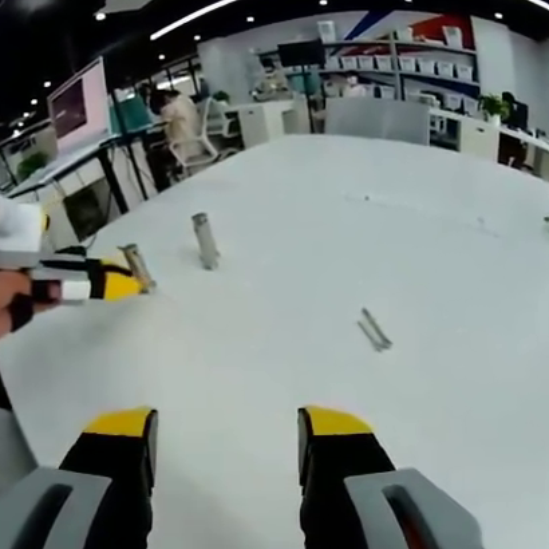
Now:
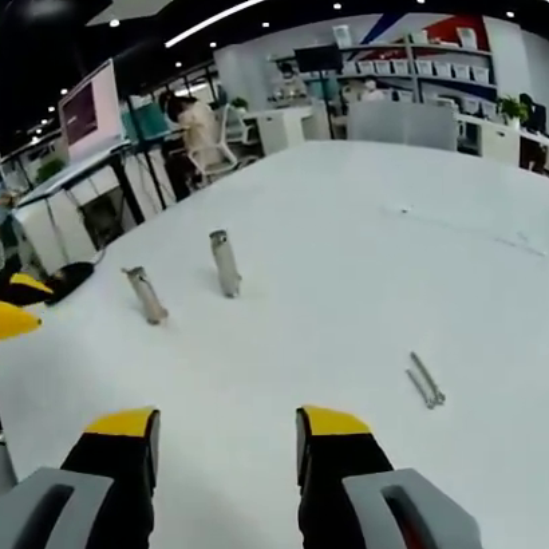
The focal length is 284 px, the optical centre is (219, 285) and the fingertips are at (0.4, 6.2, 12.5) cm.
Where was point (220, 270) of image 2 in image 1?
[201, 247]
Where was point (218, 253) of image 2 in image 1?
[200, 233]
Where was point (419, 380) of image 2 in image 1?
[368, 330]
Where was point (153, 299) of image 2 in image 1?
[143, 271]
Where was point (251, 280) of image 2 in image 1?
[229, 256]
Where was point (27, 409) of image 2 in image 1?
[34, 379]
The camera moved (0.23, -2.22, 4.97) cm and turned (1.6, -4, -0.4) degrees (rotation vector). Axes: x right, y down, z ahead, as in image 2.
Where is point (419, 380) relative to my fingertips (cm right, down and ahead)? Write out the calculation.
Match in image 1: (368, 330)
Lens distortion: too large to triangulate
Depth ≈ 16.7 cm
Right of the camera ≈ 15.2 cm
Down from the camera ≈ 7.2 cm
Offset = (right, down, depth) - fingertips = (15.2, 7.2, 16.7) - (0.4, 6.2, 12.5) = (14.8, 1.0, 4.2) cm
Would closing now pinch that exact spot? no
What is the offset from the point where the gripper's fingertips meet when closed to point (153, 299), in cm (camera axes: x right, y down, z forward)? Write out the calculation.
Match in image 1: (143, 271)
Lens distortion: small
Without the rotation = (143, 271) rotated by (-1.6, 4, 0.4) degrees = (164, 279)
Shift in y = 279 - 299 = -20 px
Pixels from centre = 279 - 285 = -6 px
Depth = (focal length × move down - pixels from centre × move ahead) / shift = (284 × (-2.22) - (-6) × 4.97) / (-20) = (-630.48 - (-29.82)) / (-20) = -600.66 / (-20) = 30.0 cm
Right of the camera = (x - centre x) × depth / focal length = (153 - 219) × 30.0 / 284 = -7.0 cm
Down from the camera = (y - centre y) × depth / focal length = (299 - 285) × 30.0 / 284 = 1.5 cm
Offset = (right, down, depth) - fingertips = (-7.0, 1.5, 30.0) - (0.4, 6.2, 12.5) = (-7.4, -4.7, 17.5) cm
Would closing now pinch that exact spot? no
